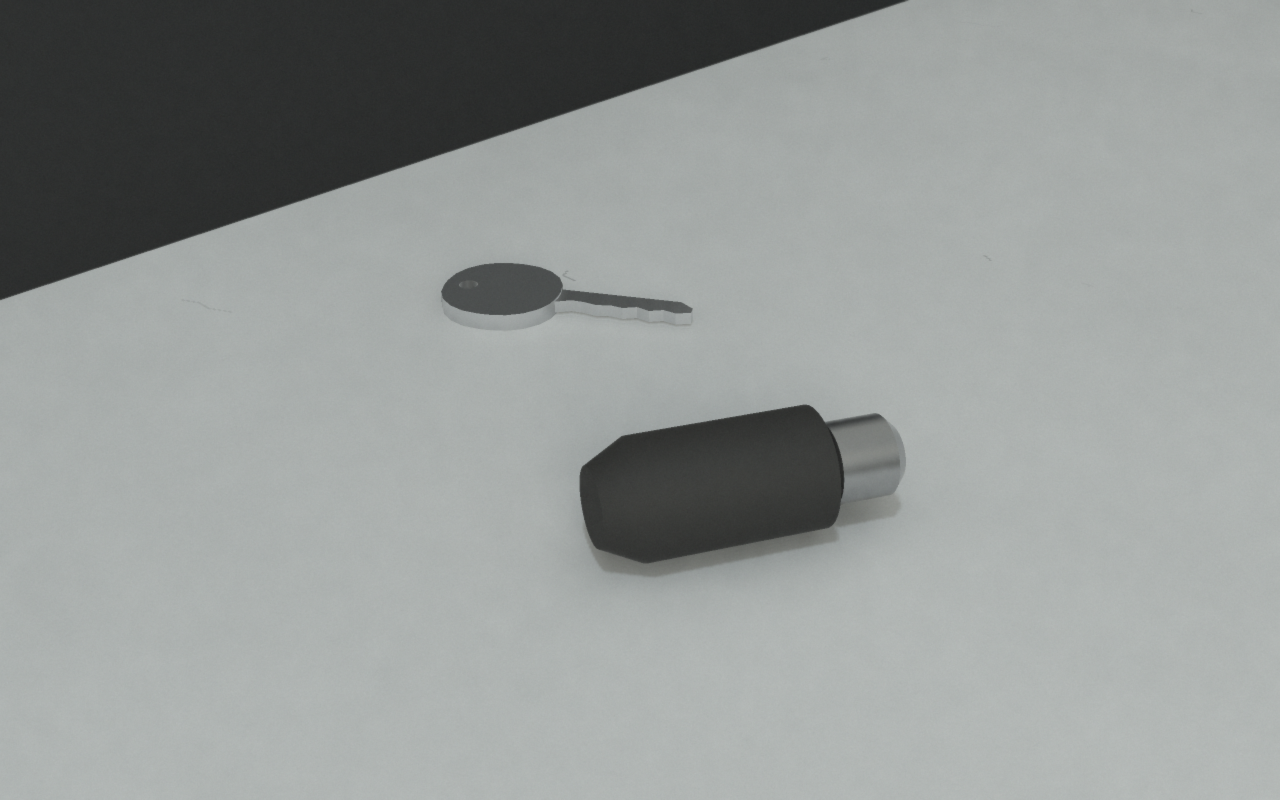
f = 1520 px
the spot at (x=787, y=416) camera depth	24.1 centimetres
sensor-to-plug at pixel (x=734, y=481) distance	23.2 centimetres
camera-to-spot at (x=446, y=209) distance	36.6 centimetres
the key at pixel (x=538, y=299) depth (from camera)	31.6 centimetres
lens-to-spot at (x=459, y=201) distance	37.1 centimetres
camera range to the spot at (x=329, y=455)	26.9 centimetres
